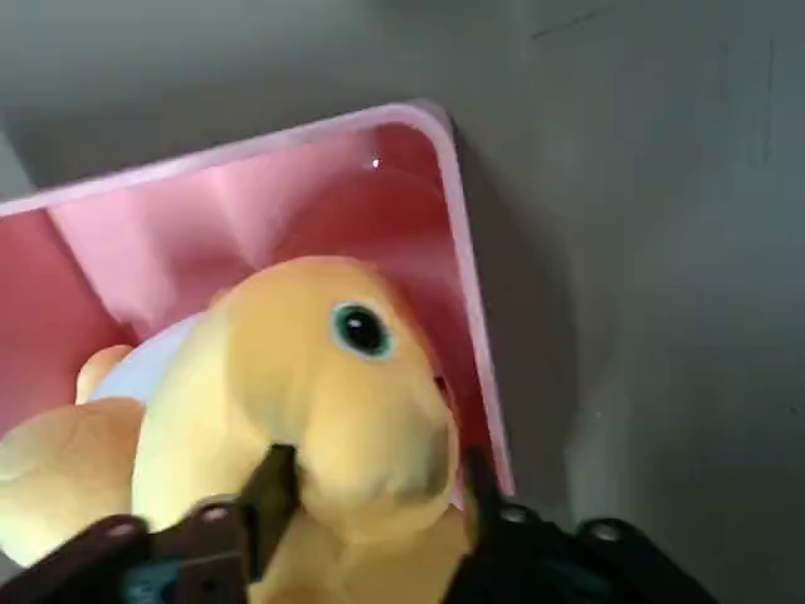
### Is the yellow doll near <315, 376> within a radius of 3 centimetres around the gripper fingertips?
No.

